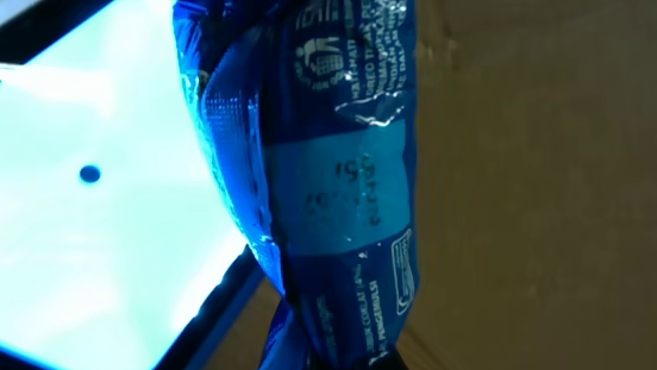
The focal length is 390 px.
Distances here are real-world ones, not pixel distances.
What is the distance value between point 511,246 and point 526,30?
0.484 ft

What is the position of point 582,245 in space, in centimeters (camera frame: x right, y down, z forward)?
(15.1, 3.6, 22.7)

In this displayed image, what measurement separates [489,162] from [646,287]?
0.461 ft

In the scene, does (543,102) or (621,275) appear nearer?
(543,102)

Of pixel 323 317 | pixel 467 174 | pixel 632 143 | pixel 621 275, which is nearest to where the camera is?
pixel 323 317

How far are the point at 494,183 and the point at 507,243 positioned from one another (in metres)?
0.057

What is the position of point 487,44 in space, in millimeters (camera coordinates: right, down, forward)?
(65, -57, 154)

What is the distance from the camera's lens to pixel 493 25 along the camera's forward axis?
0.485ft

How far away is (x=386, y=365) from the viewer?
0.062 metres

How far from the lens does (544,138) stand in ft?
0.592

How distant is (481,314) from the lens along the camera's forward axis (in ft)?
1.057

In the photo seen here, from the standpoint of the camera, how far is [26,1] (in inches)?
2.74

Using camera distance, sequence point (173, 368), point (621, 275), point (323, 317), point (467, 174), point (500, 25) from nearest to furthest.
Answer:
point (323, 317) → point (173, 368) → point (500, 25) → point (467, 174) → point (621, 275)

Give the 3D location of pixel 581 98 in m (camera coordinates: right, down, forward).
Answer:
(0.107, -0.037, 0.160)

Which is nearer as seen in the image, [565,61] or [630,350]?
[565,61]

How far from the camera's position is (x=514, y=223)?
229 millimetres

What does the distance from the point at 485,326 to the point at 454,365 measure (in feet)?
0.249

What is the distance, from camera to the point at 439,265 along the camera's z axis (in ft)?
0.936

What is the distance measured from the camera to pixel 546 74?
15.7 centimetres

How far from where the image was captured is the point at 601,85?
153 millimetres

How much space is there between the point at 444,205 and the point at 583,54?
112 mm

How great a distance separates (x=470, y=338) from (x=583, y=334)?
0.302ft
